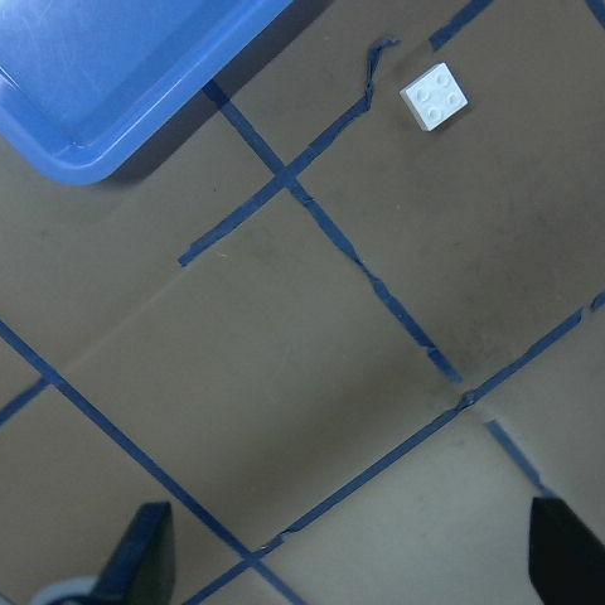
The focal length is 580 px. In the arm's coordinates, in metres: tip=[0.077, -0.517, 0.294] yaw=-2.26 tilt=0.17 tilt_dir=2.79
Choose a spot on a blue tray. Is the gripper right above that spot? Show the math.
Blue tray: at (77, 81)
Where the gripper would land: (299, 284)
Gap right in the image ≈ -0.148 m
Gap up in the image ≈ 0.147 m
Image right, in the arm's axes = (cos(yaw), sin(yaw)) = (cos(-2.26), sin(-2.26)) = (-0.636, -0.772)
Image up, in the arm's axes = (-sin(yaw), cos(yaw)) = (0.772, -0.636)
Move = gap right × image right + gap up × image up = -0.148 × (-0.636, -0.772) + 0.147 × (0.772, -0.636) = (0.208, 0.021) m
Target = tip + move = (0.077, -0.517) + (0.208, 0.021) = (0.285, -0.496) m
Distance to move = √(0.208² + 0.021²) = 0.209 m
Lined up (within 0.02 m)? 0.209 ≥ 0.02, so no
